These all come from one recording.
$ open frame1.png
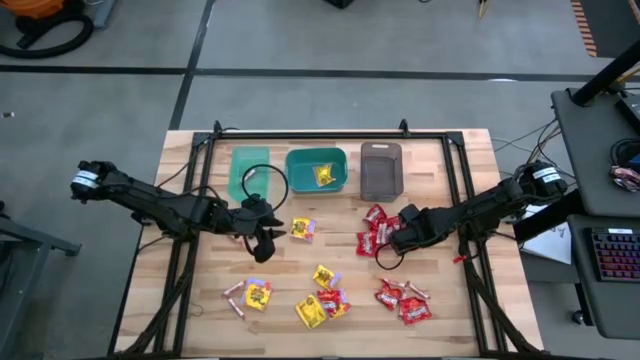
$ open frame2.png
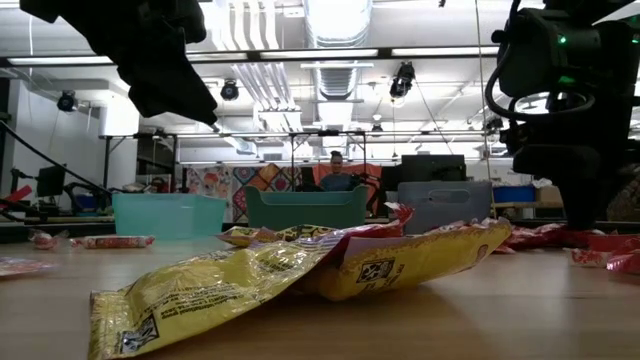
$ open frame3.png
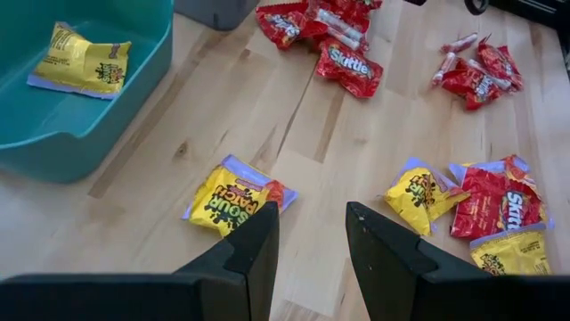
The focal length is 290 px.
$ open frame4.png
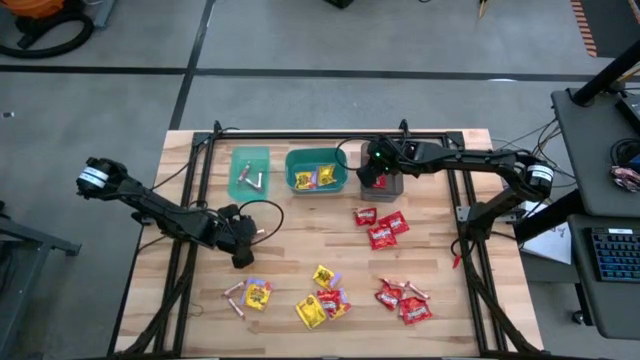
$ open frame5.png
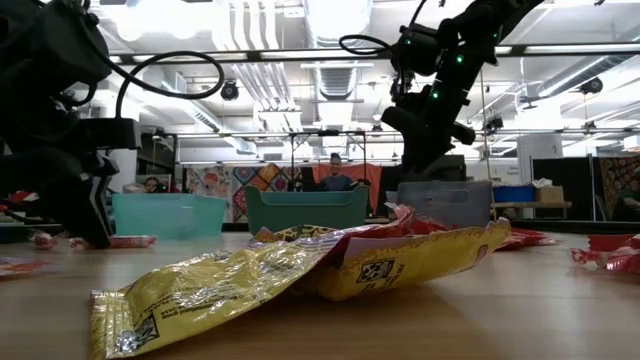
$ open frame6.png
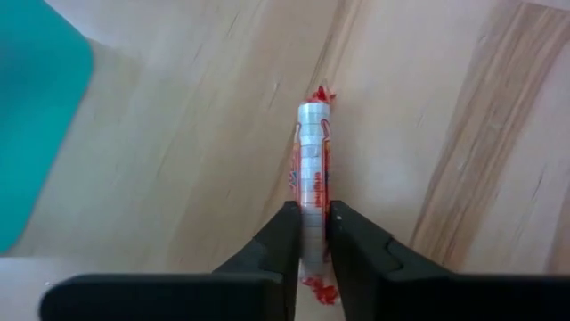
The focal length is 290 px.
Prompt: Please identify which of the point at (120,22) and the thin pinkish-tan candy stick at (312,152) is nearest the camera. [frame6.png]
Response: The thin pinkish-tan candy stick at (312,152)

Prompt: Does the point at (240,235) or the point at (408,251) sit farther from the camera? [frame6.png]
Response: The point at (240,235)

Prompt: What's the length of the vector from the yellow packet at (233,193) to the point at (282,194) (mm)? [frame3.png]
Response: 43 millimeters

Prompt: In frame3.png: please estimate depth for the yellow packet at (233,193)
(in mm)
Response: 238 millimeters

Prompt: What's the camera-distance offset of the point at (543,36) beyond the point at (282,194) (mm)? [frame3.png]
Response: 227 millimeters

